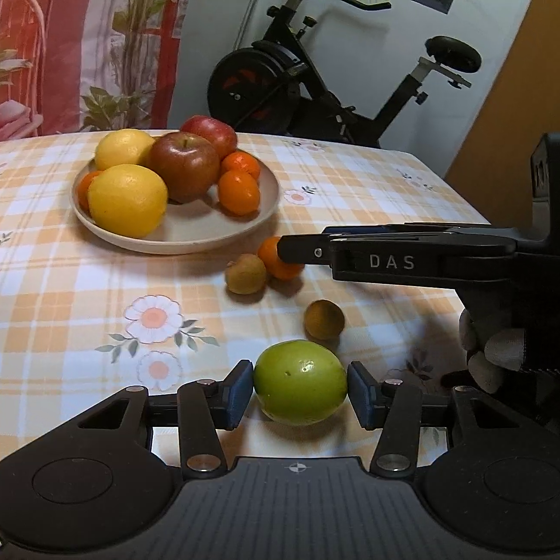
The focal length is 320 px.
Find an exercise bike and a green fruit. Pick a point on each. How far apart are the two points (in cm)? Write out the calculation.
Exercise bike: pixel (253, 90), depth ≈ 115.3 cm
Green fruit: pixel (301, 386), depth ≈ 13.3 cm
Difference across the image ≈ 90.3 cm
Depth difference = 115.3 - 13.3 = 102.0 cm
Straight-line distance = √(difference across the image² + depth difference²) = √(90.3² + 102.0²) = 136.2 cm
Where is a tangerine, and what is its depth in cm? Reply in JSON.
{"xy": [236, 189], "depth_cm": 26.6}
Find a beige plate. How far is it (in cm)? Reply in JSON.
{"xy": [196, 226], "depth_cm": 25.9}
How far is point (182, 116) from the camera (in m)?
1.319
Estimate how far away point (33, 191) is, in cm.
23.9
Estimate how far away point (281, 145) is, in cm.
43.8
